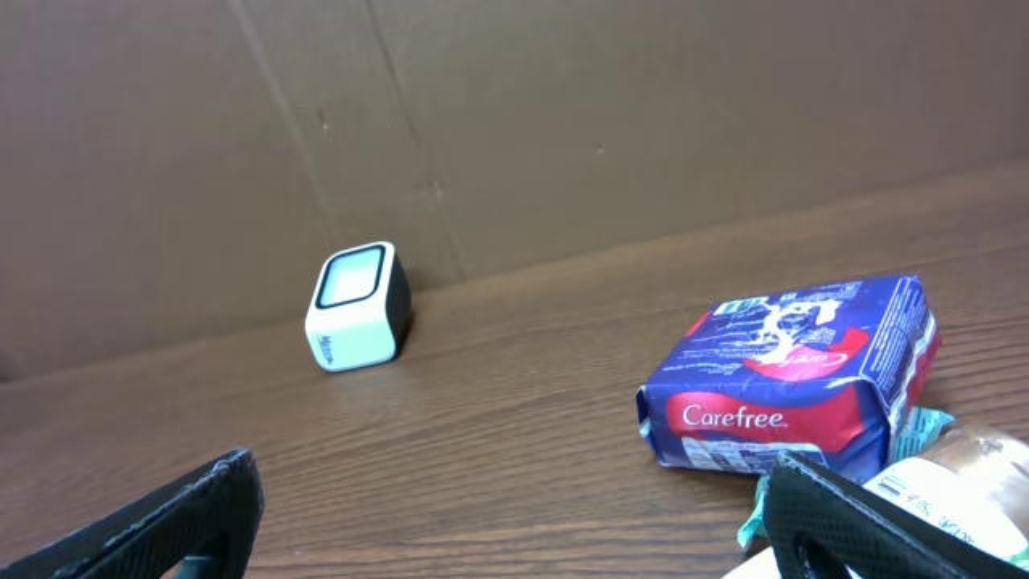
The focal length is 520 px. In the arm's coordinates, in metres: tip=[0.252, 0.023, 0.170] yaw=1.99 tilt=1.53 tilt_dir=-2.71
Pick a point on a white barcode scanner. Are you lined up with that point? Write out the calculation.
White barcode scanner: at (359, 312)
Where the gripper would land if it went straight down: below the picture
Gap right in the picture ≈ -0.197 m
Gap up in the picture ≈ 0.380 m
Picture right, in the arm's axes = (cos(yaw), sin(yaw)) = (cos(1.99), sin(1.99)) = (-0.407, 0.913)
Picture up, in the arm's axes = (-sin(yaw), cos(yaw)) = (-0.913, -0.407)
Move = gap right × picture right + gap up × picture up = -0.197 × (-0.407, 0.913) + 0.380 × (-0.913, -0.407) = (-0.267, -0.335) m
Goal = tip + move = (0.252, 0.023) + (-0.267, -0.335) = (-0.015, -0.312) m
Length of the move = √((-0.267)² + (-0.335)²) = 0.428 m
Lined up (within 0.02 m)? 0.428 ≥ 0.02, so no
